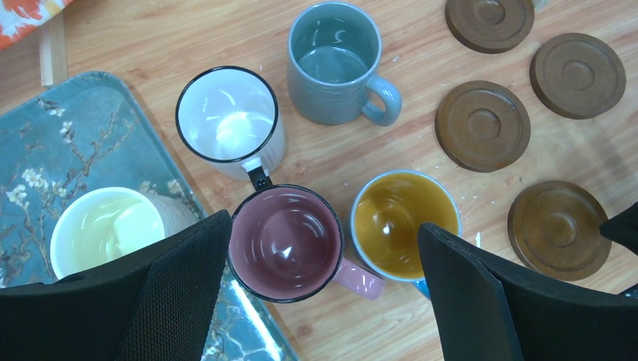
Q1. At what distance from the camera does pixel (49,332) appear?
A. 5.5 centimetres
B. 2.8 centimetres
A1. A

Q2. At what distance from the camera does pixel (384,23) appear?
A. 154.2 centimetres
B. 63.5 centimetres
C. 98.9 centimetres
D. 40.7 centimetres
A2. D

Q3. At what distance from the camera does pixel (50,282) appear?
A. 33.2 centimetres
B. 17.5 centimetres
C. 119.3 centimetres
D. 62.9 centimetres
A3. A

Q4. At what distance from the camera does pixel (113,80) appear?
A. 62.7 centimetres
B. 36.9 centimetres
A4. B

